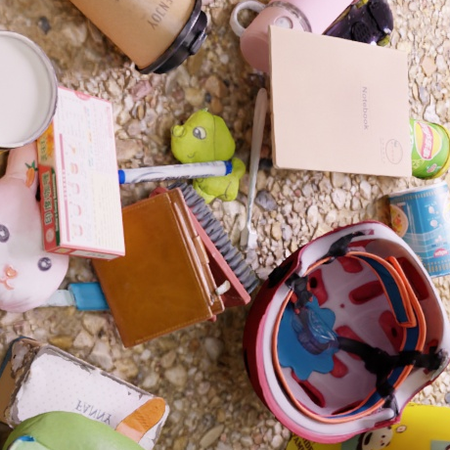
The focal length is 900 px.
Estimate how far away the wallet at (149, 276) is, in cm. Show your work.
Opposite edges: (134, 202), (182, 328)
True size across the view ≈ 13.0 cm
Apparent size = sqrt((182 - 134)^2 + (328 - 202)^2) = 135 px
Depth = focal length * true size / apparent size = 900 * 13.0 / 135 = 86.7 cm
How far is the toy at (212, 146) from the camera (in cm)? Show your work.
Opposite edges: (186, 120), (236, 197)
True size across the view ≈ 9.7 cm
Apparent size = sqrt((236 - 186)^2 + (197 - 120)^2) = 92 px
Depth = focal length * true size / apparent size = 900 * 9.7 / 92 = 94.9 cm
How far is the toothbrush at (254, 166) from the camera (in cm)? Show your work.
Opposite edges: (261, 88), (247, 254)
True size across the view ≈ 18.3 cm
Apparent size = sqrt((261 - 247)^2 + (254 - 88)^2) = 167 px
Depth = focal length * true size / apparent size = 900 * 18.3 / 167 = 98.6 cm
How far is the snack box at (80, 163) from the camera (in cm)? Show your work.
Opposite edges: (70, 89), (85, 257)
True size across the view ≈ 15.6 cm
Apparent size = sqrt((85 - 70)^2 + (257 - 89)^2) = 169 px
Depth = focal length * true size / apparent size = 900 * 15.6 / 169 = 83.1 cm
